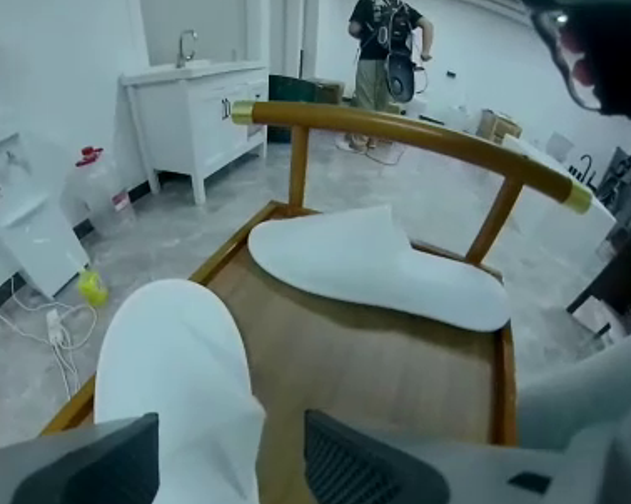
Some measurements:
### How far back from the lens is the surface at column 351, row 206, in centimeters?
173.8 centimeters

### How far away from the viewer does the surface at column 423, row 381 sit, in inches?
7.4 inches

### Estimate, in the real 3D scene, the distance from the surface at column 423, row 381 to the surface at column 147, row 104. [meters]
1.661 meters

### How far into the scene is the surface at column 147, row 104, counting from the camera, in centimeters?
112.8 centimeters

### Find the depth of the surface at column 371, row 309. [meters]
0.234 meters

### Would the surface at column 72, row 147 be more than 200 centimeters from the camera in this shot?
No

